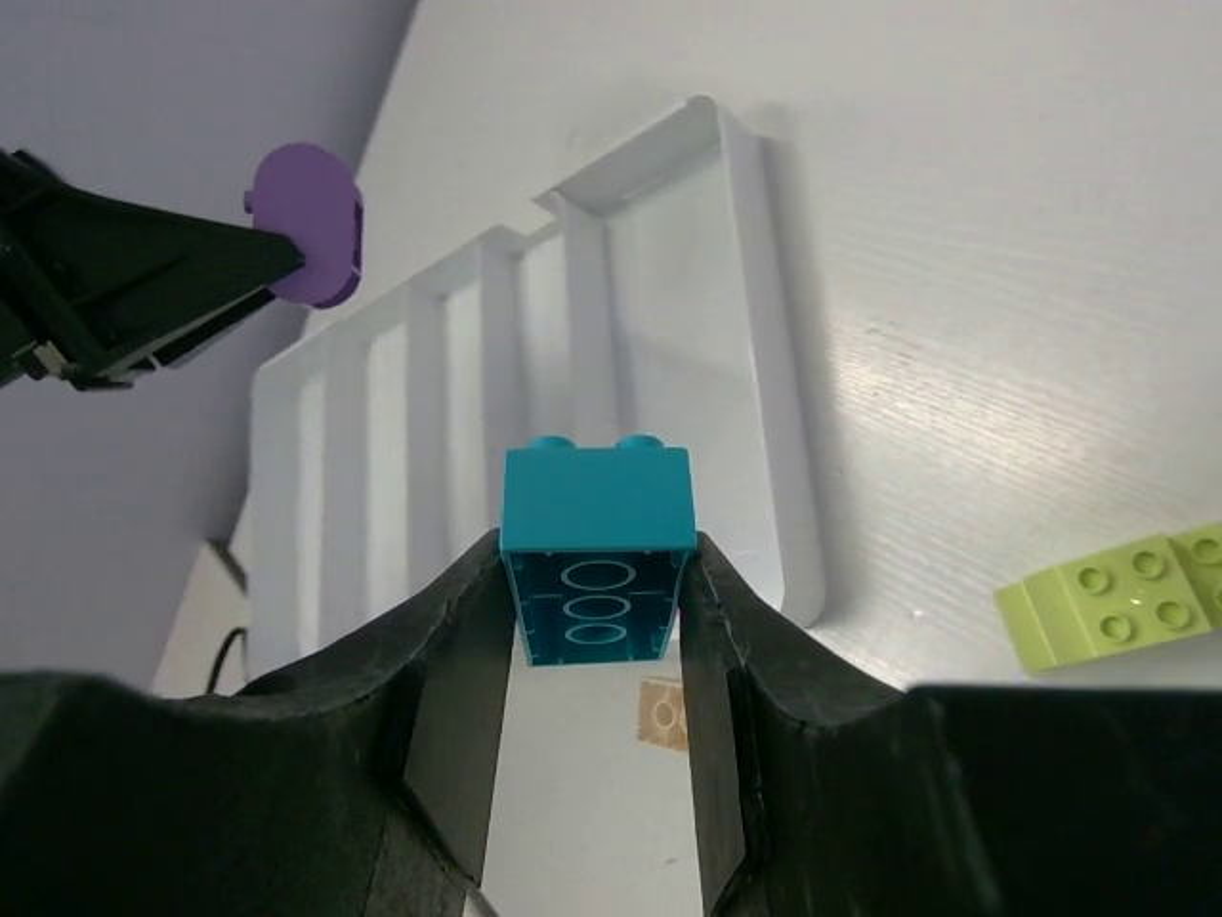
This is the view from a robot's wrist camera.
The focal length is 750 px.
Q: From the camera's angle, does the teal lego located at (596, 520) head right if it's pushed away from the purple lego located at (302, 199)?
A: yes
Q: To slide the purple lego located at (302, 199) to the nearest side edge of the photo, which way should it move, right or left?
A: left
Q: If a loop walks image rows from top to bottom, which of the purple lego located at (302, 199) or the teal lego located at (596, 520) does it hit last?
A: the teal lego
